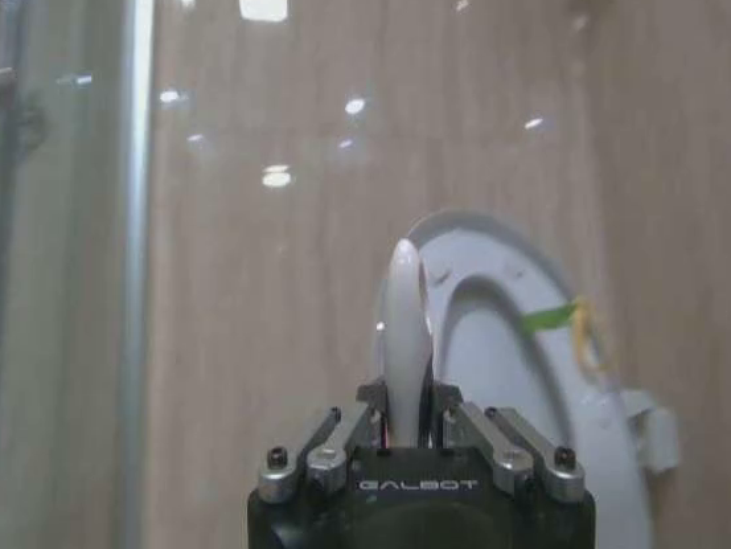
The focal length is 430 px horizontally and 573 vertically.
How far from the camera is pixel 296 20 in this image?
104.8 centimetres

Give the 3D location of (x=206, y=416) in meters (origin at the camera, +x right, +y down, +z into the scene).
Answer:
(-0.321, 0.214, 0.891)

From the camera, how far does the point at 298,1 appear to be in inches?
41.52

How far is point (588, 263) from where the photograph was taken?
3.528 ft

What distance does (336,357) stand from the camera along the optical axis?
3.100 feet

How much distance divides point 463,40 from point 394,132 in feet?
0.931

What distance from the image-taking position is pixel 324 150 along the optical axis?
1011 millimetres

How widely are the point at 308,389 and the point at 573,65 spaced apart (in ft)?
3.145

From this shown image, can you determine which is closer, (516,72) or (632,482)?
(632,482)

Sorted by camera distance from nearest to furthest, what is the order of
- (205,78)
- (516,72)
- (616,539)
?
1. (616,539)
2. (205,78)
3. (516,72)

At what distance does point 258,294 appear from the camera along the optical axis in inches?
37.12

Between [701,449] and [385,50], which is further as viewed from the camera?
[385,50]

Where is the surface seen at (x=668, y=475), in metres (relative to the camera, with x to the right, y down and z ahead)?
(0.664, 0.332, 0.905)

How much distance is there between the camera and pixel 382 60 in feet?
3.500

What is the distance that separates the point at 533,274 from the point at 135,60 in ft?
2.871

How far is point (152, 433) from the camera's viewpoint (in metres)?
0.875

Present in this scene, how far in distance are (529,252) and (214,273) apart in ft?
2.105
